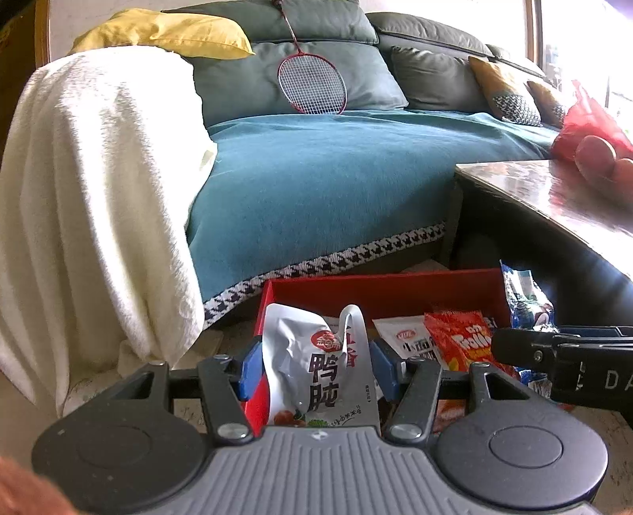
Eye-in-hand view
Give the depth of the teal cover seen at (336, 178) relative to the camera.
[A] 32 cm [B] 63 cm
[A] 32 cm

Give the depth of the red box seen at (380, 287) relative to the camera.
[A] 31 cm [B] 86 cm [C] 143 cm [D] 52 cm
[A] 31 cm

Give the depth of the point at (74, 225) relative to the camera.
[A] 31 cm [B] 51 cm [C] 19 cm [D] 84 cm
[C] 19 cm

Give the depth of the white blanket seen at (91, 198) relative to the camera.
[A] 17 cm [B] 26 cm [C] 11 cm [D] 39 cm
[A] 17 cm

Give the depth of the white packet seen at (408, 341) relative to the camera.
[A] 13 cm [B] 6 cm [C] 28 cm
[C] 28 cm

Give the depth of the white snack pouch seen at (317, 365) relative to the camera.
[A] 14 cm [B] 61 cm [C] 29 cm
[A] 14 cm

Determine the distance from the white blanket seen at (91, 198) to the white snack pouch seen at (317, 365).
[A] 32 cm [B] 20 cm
[B] 20 cm

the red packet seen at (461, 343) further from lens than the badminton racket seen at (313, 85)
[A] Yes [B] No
[B] No

